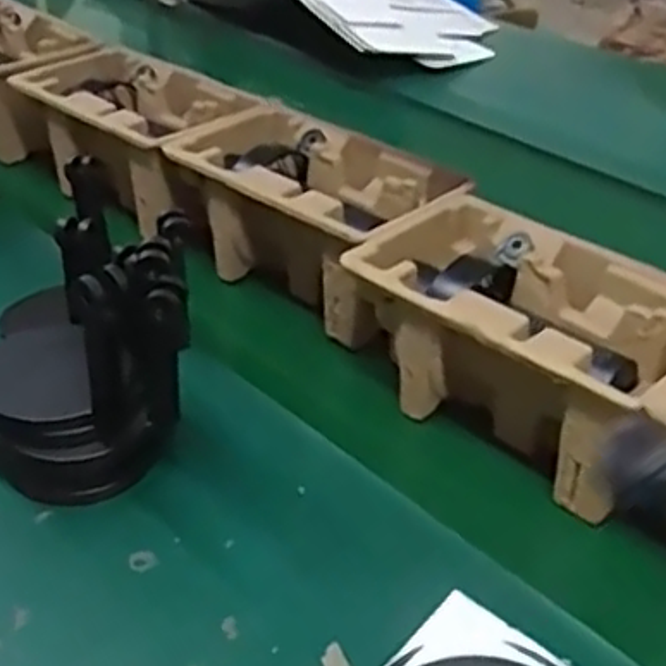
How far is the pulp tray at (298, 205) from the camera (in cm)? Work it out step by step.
Edges: (165, 145), (467, 184)
Physical size ≈ 25.5 cm
Apparent size = √((467 - 165)² + (184 - 145)²) = 305 px
Focal length ≈ 970 px
Distance from the camera = focal length × physical size / apparent size = 970 × 25.5 / 305 = 81.1 cm
